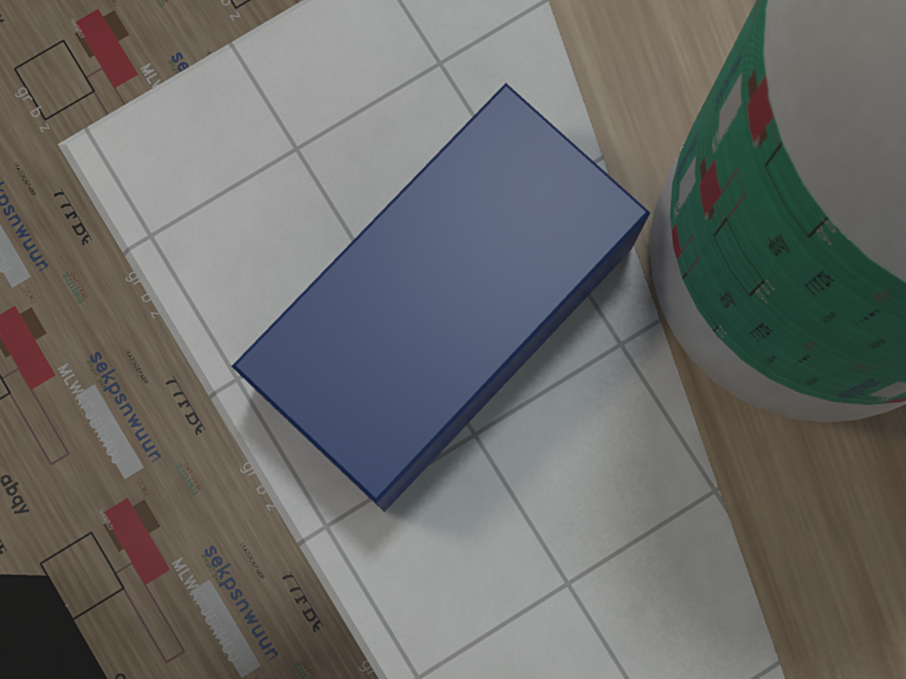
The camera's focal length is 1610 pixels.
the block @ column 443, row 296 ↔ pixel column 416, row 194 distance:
1.0 inches
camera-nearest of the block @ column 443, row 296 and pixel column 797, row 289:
pixel column 797, row 289
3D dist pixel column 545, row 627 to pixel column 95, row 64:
35.9 inches
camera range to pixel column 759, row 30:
10.5 inches
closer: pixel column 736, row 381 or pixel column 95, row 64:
pixel column 736, row 381
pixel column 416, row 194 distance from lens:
14.6 inches
